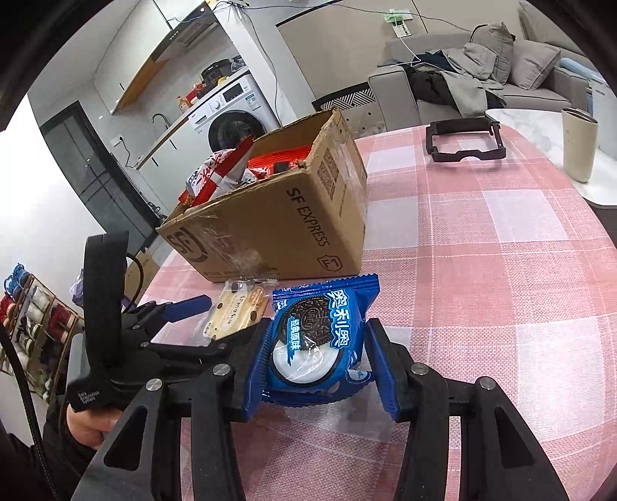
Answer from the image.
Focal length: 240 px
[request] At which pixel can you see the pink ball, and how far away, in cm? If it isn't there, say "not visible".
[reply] not visible
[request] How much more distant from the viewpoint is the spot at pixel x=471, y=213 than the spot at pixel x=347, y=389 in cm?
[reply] 9.5 cm, approximately.
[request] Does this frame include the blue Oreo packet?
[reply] yes
